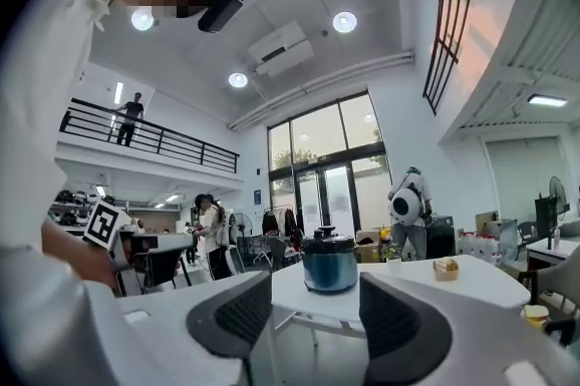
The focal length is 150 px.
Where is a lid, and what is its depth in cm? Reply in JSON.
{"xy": [326, 243], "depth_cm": 58.4}
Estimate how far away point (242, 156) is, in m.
5.241
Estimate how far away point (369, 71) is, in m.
3.294
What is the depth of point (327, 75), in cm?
349.9
